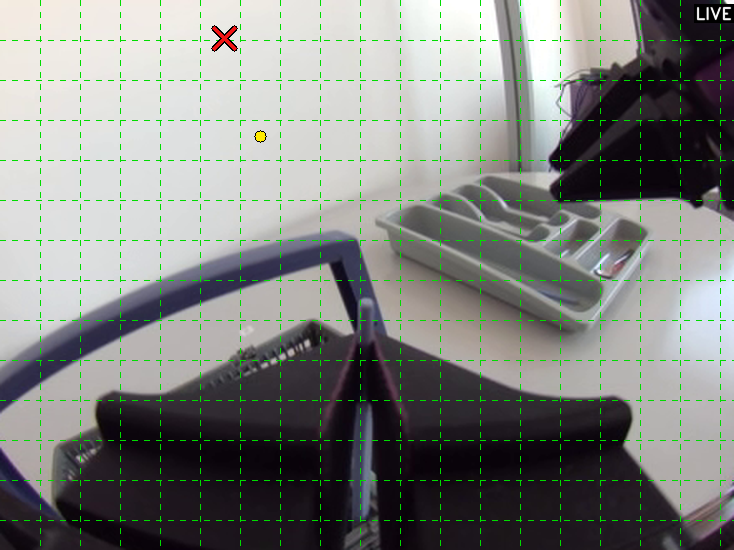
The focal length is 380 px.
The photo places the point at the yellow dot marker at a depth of 68 cm.
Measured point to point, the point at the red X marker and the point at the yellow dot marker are 21 cm apart.
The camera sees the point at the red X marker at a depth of 56 cm.
